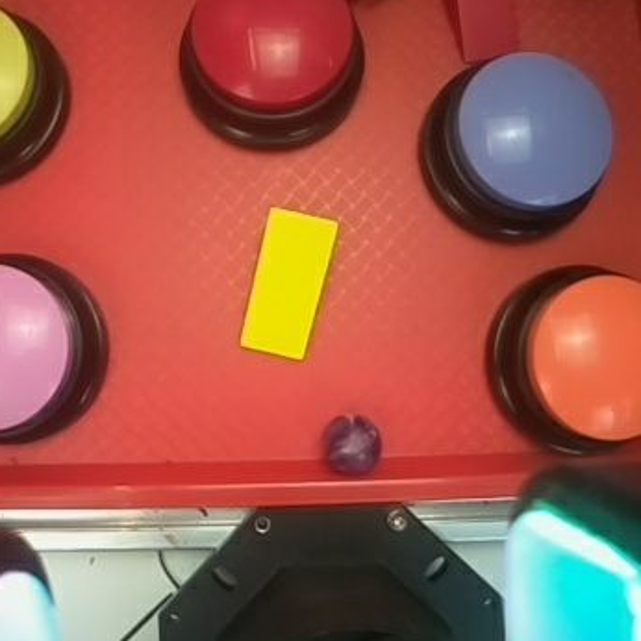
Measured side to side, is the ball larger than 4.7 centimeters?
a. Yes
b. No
b
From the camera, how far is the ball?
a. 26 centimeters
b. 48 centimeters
a
